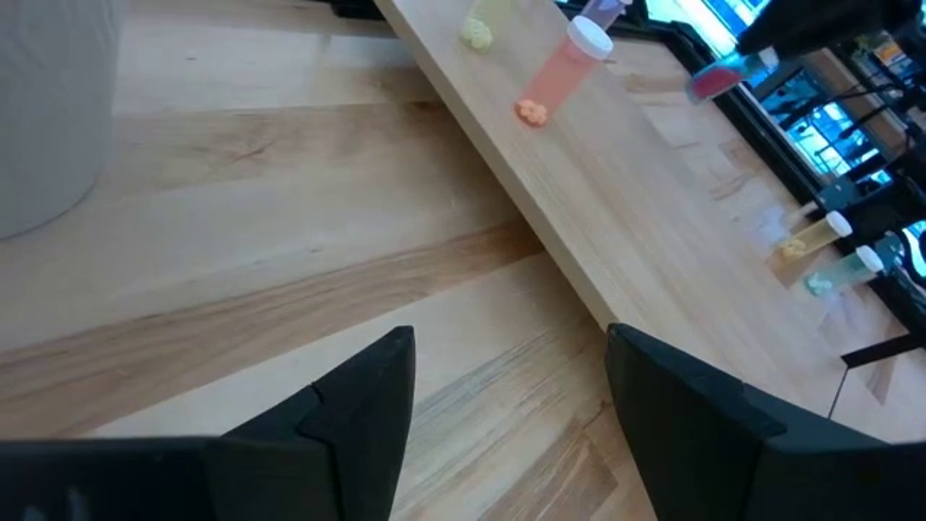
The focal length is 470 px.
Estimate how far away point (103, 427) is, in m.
0.154
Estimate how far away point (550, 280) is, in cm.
29.8
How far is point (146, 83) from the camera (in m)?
0.226
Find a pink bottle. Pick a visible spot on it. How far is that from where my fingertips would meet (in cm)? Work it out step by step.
Where the fingertips would meet: pixel (510, 346), depth ≈ 11.0 cm
Pink bottle: pixel (586, 45), depth ≈ 25.0 cm
Ahead = object depth - fingertip depth = 25.0 - 11.0 = 14.0 cm
Right of the fingertips ≈ 5.4 cm
Down from the fingertips ≈ -13.7 cm
Distance = √(ahead² + right² + down²) = √(14.0² + 5.4² + (-13.7)²) = 20.3 cm
